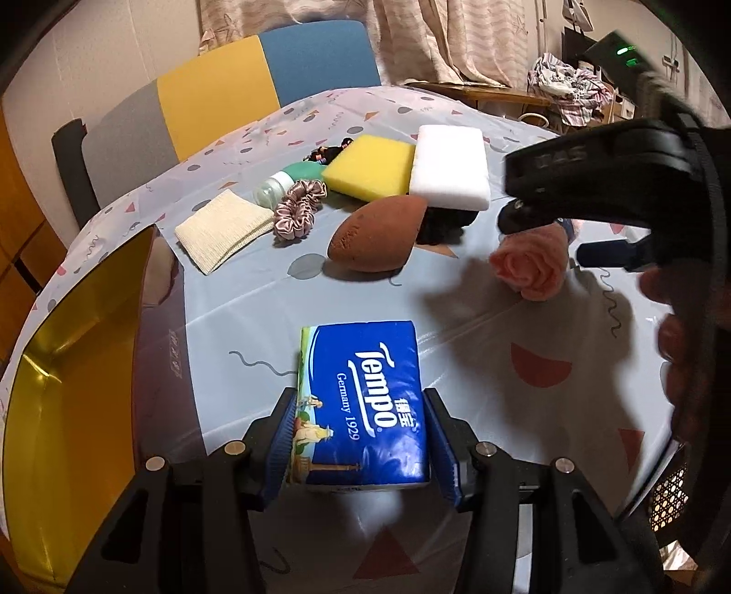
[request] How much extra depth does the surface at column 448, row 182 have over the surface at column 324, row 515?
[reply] 7.2cm
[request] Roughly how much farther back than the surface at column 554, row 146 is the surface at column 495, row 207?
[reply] 15.8cm
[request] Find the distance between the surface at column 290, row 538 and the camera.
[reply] 9.2cm
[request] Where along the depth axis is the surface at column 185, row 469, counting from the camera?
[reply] 6.6cm
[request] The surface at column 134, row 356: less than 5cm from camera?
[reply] no
